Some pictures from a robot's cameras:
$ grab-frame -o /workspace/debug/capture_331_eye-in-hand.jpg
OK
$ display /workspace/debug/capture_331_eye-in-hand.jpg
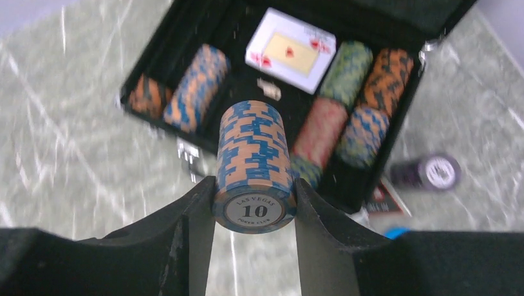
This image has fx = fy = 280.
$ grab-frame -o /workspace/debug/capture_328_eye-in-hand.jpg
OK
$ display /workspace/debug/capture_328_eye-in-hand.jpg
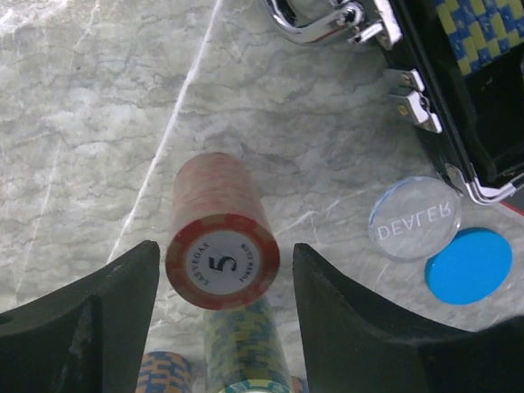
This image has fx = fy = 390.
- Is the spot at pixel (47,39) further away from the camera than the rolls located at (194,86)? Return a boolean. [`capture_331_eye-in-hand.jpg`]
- True
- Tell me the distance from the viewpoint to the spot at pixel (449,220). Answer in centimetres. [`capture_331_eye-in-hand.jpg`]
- About 31.3 centimetres.
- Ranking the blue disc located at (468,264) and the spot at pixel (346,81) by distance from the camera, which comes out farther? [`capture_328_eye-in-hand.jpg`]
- The blue disc located at (468,264).
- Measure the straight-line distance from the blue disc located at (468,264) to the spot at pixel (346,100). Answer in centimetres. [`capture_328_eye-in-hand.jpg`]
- About 12.4 centimetres.
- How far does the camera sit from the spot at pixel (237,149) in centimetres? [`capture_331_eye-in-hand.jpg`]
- About 14.1 centimetres.
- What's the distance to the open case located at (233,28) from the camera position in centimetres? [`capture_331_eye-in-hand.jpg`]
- About 35.2 centimetres.
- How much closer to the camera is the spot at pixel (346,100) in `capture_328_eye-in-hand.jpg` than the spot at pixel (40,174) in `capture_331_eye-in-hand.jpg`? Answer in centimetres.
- 15.1 centimetres.
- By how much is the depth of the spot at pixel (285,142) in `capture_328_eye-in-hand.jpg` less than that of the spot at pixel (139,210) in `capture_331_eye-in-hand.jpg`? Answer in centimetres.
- 13.6 centimetres.
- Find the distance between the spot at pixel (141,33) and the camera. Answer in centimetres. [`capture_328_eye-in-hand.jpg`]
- About 16.3 centimetres.
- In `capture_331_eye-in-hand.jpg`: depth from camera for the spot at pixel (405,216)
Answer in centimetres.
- About 31.5 centimetres.
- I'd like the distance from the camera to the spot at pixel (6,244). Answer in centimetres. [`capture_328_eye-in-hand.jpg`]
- About 19.0 centimetres.
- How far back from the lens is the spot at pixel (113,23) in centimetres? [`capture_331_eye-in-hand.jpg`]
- About 37.0 centimetres.
